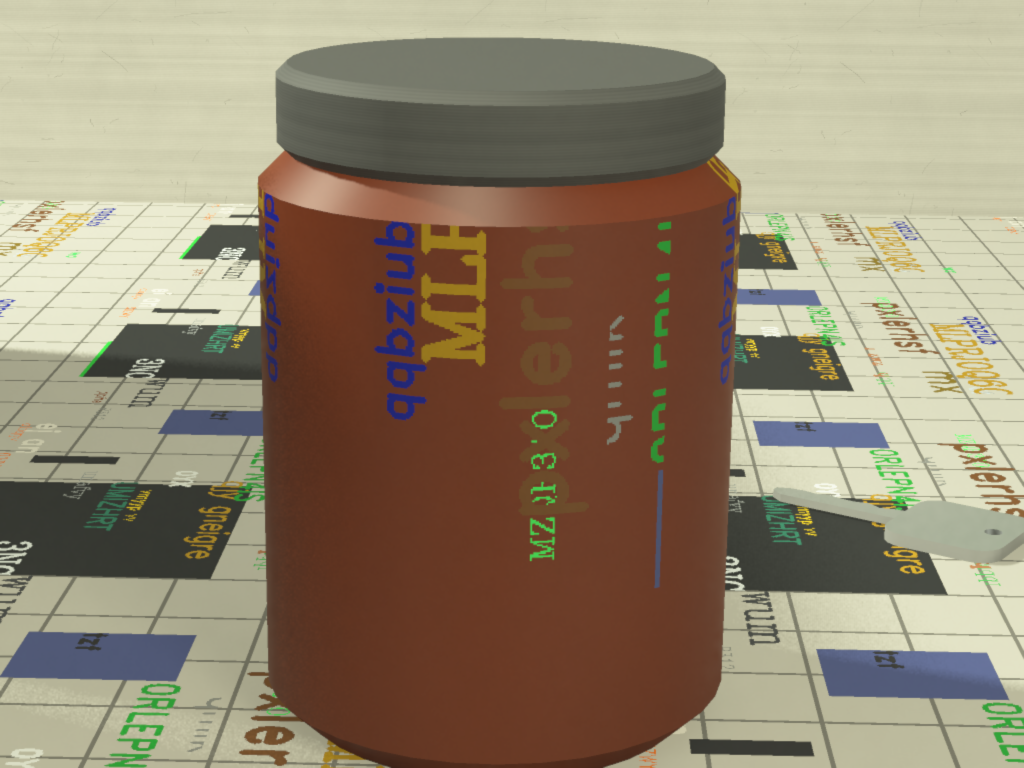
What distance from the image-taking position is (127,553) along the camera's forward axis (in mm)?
456

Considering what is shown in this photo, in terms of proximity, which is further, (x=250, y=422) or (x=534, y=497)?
(x=250, y=422)

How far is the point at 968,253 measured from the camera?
764 mm

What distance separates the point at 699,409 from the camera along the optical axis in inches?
13.67

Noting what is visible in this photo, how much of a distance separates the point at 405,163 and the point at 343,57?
0.042 metres

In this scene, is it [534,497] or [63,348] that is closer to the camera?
[534,497]

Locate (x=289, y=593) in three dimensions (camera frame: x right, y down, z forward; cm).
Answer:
(-3.8, 3.6, 35.8)

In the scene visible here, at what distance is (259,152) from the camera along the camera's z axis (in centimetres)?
83.2

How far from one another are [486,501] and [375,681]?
38 millimetres

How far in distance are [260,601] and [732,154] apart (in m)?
0.441

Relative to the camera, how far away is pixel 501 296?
324 millimetres

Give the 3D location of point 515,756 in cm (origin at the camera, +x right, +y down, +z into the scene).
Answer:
(0.1, 6.1, 34.6)

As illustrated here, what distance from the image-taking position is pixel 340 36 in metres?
0.819

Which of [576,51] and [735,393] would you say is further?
[735,393]

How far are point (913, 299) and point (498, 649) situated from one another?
0.384 metres

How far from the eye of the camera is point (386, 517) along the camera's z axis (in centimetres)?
33.8

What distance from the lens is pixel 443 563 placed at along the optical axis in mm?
337
